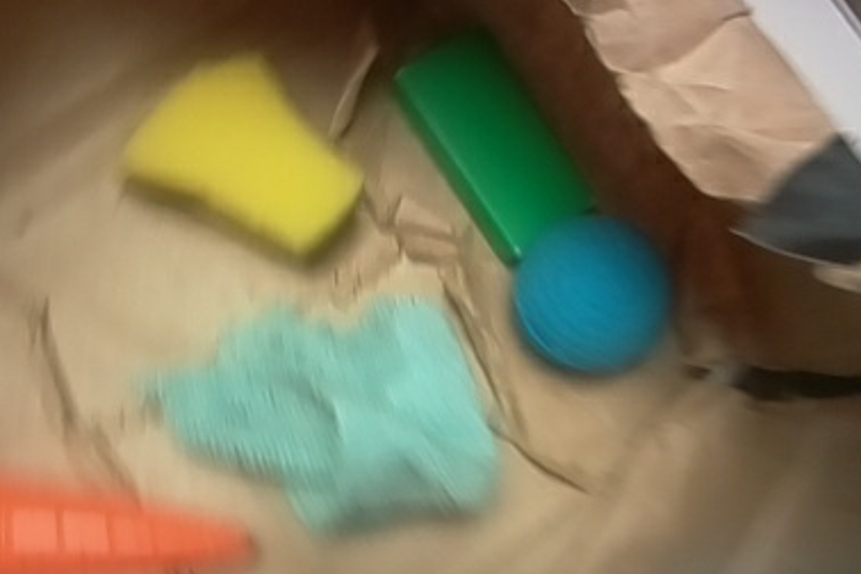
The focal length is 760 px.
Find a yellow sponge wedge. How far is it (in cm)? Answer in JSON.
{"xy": [228, 144], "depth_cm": 19.0}
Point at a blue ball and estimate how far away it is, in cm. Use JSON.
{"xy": [593, 285], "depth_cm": 18.6}
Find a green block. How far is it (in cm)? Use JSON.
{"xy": [490, 142], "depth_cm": 20.6}
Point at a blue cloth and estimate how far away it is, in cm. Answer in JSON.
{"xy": [365, 415], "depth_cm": 17.8}
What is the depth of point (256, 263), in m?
0.215
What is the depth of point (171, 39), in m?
0.206
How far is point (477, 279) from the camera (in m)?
0.217
